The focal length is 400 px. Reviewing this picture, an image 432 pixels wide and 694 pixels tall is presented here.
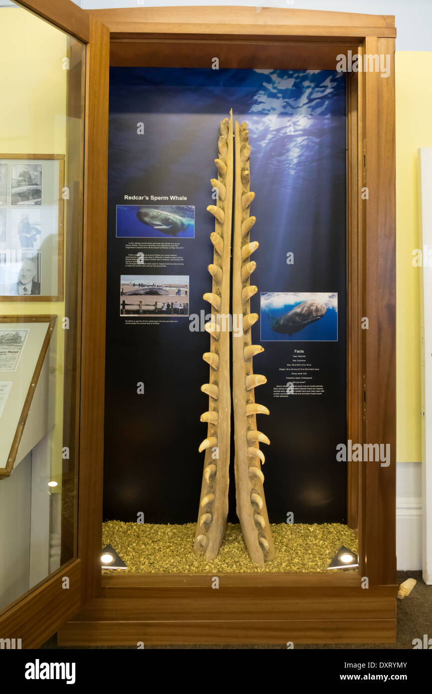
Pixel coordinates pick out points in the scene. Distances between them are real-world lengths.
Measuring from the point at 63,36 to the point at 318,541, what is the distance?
100 inches

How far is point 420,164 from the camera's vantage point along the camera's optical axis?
7.59 feet

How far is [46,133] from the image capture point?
1543mm

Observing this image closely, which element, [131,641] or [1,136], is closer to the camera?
[1,136]

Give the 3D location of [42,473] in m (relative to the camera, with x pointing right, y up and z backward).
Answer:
(-0.68, -0.49, -1.58)

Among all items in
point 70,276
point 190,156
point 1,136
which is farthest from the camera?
point 190,156

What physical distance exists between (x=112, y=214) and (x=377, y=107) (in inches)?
54.9

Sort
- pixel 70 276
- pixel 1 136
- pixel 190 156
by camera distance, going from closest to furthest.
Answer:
1. pixel 1 136
2. pixel 70 276
3. pixel 190 156

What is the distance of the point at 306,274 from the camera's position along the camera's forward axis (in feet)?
7.44

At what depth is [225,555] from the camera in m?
1.95

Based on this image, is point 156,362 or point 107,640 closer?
point 107,640

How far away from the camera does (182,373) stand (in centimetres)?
227

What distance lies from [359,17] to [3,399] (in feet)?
7.20

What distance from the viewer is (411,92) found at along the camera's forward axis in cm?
237

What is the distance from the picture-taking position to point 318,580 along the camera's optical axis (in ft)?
5.92

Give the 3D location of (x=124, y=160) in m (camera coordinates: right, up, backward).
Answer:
(-0.50, 1.02, -2.22)

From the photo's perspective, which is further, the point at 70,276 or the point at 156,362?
the point at 156,362

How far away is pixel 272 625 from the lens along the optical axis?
1786mm

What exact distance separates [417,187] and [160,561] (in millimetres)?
2472

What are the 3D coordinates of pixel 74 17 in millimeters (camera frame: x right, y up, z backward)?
(-556, 1296, -1589)

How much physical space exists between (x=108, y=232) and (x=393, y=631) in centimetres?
237

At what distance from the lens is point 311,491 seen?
2.29 meters

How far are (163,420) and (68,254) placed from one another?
1.05 meters
